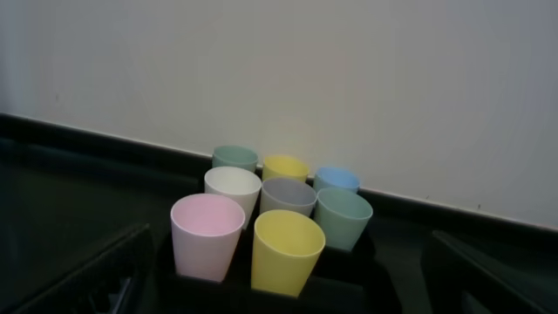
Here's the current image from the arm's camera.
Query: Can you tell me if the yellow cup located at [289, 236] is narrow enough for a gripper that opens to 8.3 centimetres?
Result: yes
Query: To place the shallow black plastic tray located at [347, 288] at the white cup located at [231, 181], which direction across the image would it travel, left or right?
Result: left
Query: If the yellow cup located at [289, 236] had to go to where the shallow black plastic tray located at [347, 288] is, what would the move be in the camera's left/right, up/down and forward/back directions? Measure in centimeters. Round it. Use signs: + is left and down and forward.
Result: -8, +7, +2
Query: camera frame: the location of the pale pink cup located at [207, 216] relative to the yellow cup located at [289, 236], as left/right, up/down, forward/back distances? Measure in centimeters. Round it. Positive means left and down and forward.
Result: +10, -3, +0
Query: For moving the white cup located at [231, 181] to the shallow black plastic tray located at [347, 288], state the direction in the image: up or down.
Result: down
